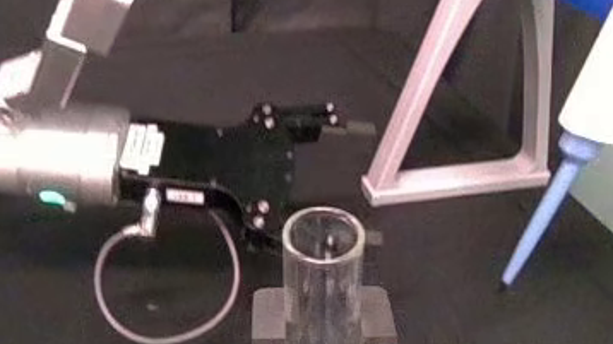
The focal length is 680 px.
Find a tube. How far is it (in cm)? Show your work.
Pixel: (322, 237)
Opposite edges: (286, 327), (360, 326)
Apparent size = √((360 − 286)² + (327 − 326)²) = 74 px
Physical size ≈ 1.5 cm
Distance from the camera = focal length × physical size / apparent size = 680 × 1.5 / 74 = 13.8 cm
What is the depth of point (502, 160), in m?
0.610
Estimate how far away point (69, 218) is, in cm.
50.7
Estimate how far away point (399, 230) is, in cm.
52.3
